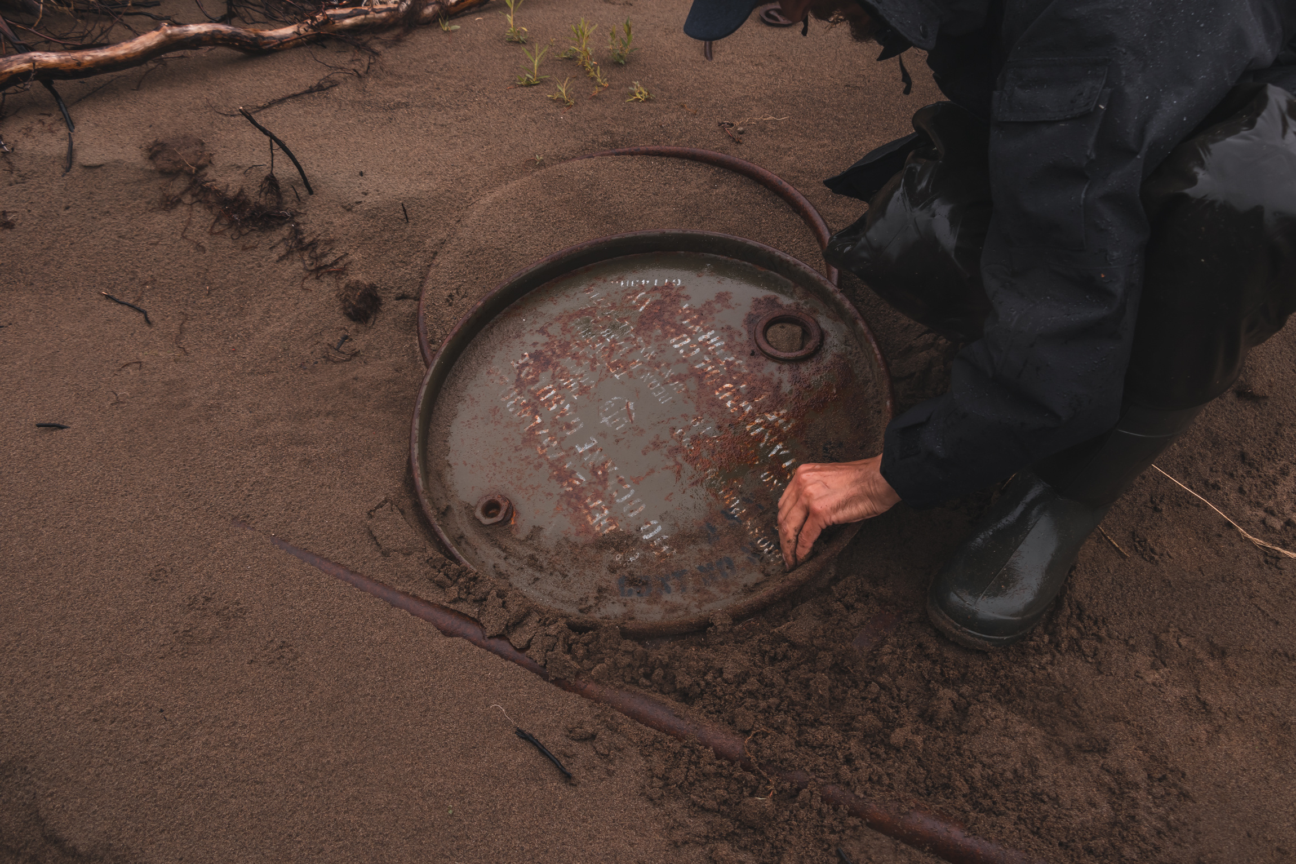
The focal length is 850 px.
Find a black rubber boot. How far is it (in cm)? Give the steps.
Pixel: (1043, 530)
Edge pixels: (945, 634), (1199, 406)
Apparent size = sqrt((1199 - 945)^2 + (634 - 406)^2) = 341 px
True size ≈ 37.1 cm
Depth = focal length * true size / apparent size = 850 * 37.1 / 341 = 92.5 cm
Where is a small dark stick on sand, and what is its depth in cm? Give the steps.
Pixel: (280, 146)
Edge pixels: (244, 107), (314, 193)
Apparent size = sqrt((314 - 244)^2 + (193 - 107)^2) = 111 px
True size ≈ 17.2 cm
Depth = focal length * true size / apparent size = 850 * 17.2 / 111 = 131.7 cm
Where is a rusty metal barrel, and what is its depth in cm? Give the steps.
Pixel: (643, 425)
Edge pixels: (421, 503), (873, 344)
Apparent size = sqrt((873 - 421)^2 + (503 - 344)^2) = 479 px
True size ≈ 61.0 cm
Depth = focal length * true size / apparent size = 850 * 61.0 / 479 = 108.2 cm
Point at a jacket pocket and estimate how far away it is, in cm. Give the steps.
Pixel: (1046, 149)
Edge pixels: (1033, 245), (1056, 61)
Apparent size = sqrt((1056 - 1033)^2 + (245 - 61)^2) = 185 px
True size ≈ 15.9 cm
Depth = focal length * true size / apparent size = 850 * 15.9 / 185 = 73.1 cm
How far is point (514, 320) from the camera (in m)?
1.179
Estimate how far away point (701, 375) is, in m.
1.101
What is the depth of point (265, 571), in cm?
99.0
